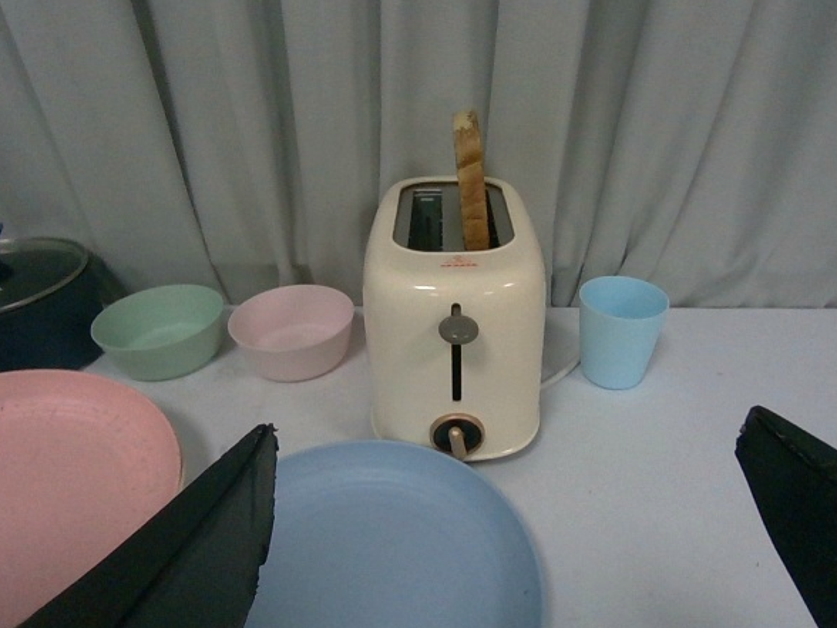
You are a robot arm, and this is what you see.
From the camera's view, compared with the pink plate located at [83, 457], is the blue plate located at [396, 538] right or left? right
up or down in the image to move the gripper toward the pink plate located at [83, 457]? down
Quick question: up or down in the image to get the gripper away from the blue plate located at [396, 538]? up
